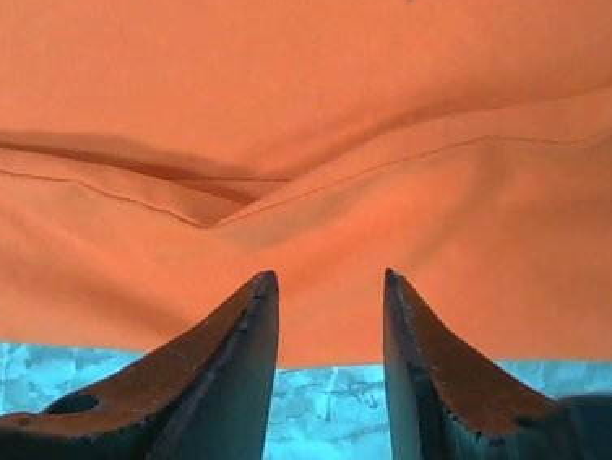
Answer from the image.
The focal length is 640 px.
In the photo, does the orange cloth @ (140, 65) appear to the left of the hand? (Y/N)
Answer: Y.
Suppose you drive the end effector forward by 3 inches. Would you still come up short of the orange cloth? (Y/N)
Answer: Y.
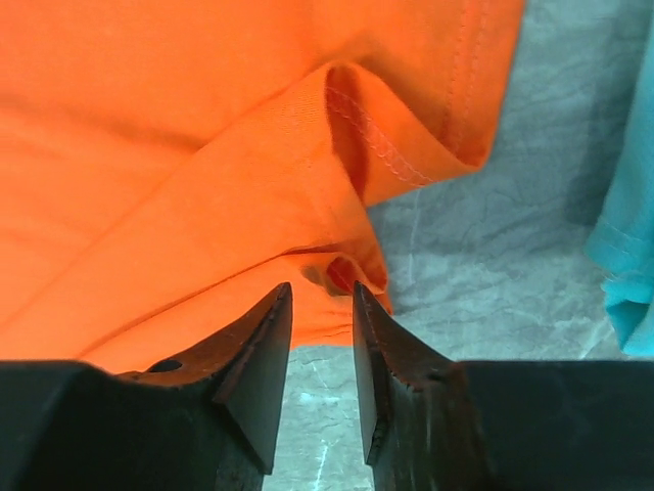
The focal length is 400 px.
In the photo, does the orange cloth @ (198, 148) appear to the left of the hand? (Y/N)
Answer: Y.
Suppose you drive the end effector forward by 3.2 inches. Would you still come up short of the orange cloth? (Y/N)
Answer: N.
